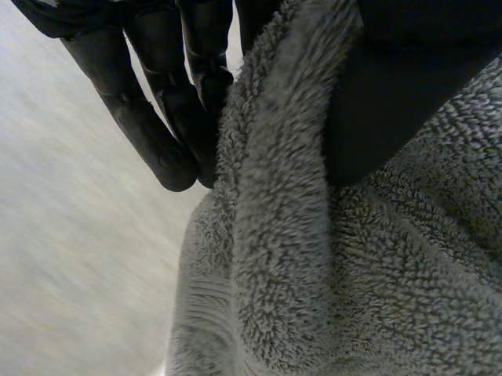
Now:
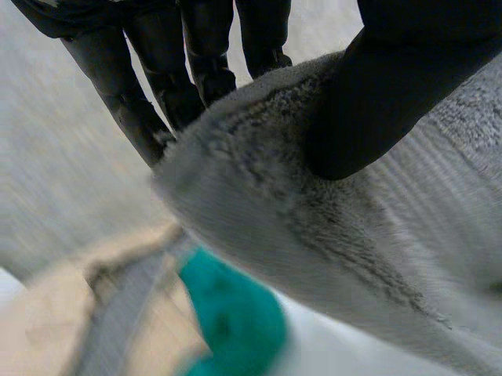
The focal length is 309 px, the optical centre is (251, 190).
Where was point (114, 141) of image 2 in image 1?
[55, 320]
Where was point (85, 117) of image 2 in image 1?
[21, 296]
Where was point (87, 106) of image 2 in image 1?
[25, 284]
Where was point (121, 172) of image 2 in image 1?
[60, 359]
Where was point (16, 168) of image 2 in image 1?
out of view
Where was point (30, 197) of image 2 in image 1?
out of view
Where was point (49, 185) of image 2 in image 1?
out of view
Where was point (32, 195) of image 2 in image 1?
out of view
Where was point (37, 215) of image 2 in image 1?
out of view
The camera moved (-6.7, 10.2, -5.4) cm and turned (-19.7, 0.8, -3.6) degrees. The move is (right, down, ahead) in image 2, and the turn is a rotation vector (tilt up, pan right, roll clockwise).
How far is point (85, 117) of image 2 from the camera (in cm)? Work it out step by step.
Match in image 1: (21, 296)
Lens distortion: small
With the camera's turn undone = (21, 296) rotated by (19.7, -0.8, 3.6) degrees = (23, 172)
Shift in x = 23 - 85 = -62 px
Pixels from centre = 23 - 251 = -228 px
Depth = (focal length * move right - pixels from centre * move ahead) / shift = (309 * (-6.7) - (-228) * (-5.4)) / (-62) = (-2070.3 - 1231.2) / (-62) = -3301.5 / (-62) = 53.2 cm
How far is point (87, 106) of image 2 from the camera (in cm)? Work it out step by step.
Match in image 1: (25, 284)
Lens distortion: small
With the camera's turn undone = (25, 284) rotated by (19.7, -0.8, 3.6) degrees = (24, 161)
Shift in x = 24 - 87 = -63 px
Pixels from centre = 24 - 251 = -227 px
Depth = (focal length * move right - pixels from centre * move ahead) / shift = (309 * (-6.7) - (-227) * (-5.4)) / (-63) = (-2070.3 - 1225.8) / (-63) = -3296.1 / (-63) = 52.3 cm
